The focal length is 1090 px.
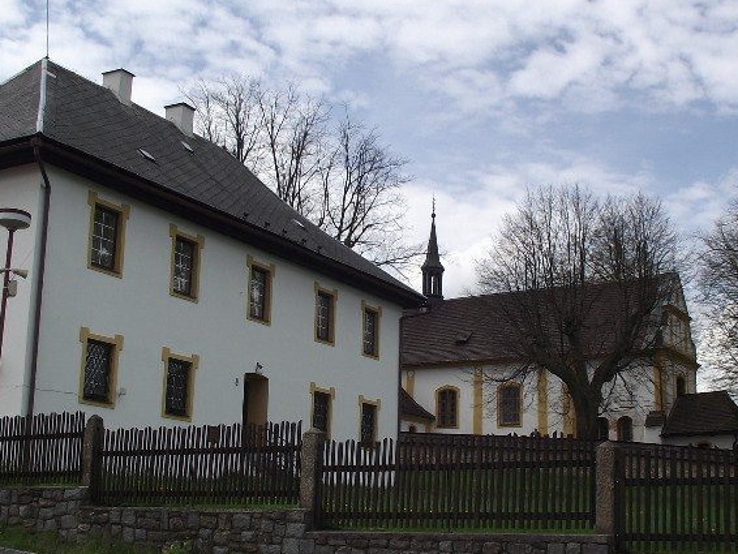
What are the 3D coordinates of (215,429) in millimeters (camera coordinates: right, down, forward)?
(-2131, 2131, 15154)

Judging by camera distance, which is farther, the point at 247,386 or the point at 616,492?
the point at 247,386

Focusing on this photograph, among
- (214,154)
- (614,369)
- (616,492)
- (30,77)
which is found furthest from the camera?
(614,369)

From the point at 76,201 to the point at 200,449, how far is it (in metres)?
10.1

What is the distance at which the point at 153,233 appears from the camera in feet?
84.1

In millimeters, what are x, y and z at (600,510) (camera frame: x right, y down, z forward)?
(2593, 2616, 11982)

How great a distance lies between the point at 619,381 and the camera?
4934 cm

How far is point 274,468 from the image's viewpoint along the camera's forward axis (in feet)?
47.5

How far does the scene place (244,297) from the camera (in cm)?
2837

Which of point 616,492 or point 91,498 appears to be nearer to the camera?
point 616,492

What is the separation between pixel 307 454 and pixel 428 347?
45.5 m

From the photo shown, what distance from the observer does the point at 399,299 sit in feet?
115

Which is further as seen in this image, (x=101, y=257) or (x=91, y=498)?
(x=101, y=257)

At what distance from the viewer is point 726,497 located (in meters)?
11.4

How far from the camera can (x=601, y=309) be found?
45.1m

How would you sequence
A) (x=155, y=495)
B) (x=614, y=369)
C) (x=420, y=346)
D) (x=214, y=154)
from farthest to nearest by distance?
(x=420, y=346) > (x=614, y=369) > (x=214, y=154) > (x=155, y=495)

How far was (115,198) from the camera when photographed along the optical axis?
80.9 feet

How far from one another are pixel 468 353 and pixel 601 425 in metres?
10.7

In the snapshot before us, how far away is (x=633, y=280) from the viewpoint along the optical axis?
145 ft

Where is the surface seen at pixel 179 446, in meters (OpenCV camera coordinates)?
(-2.68, 2.40, 15.41)

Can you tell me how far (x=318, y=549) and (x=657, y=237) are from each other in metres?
34.3

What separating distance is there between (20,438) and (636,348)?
3112 centimetres

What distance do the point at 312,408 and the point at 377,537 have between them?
17.6 meters
